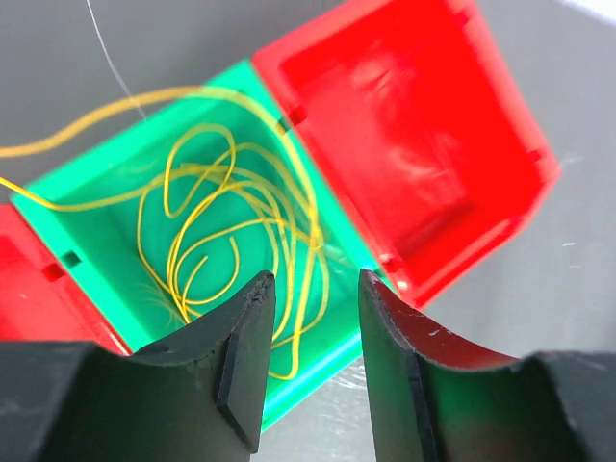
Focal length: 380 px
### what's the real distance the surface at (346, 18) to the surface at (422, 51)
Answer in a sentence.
The segment joining the surface at (346, 18) and the surface at (422, 51) has a length of 0.079 meters.

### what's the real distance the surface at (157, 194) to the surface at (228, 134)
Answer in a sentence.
The segment joining the surface at (157, 194) and the surface at (228, 134) has a length of 0.065 meters.

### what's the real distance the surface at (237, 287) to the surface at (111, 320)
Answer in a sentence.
The segment joining the surface at (237, 287) and the surface at (111, 320) has a length of 0.098 meters.

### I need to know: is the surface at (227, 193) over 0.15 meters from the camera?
yes

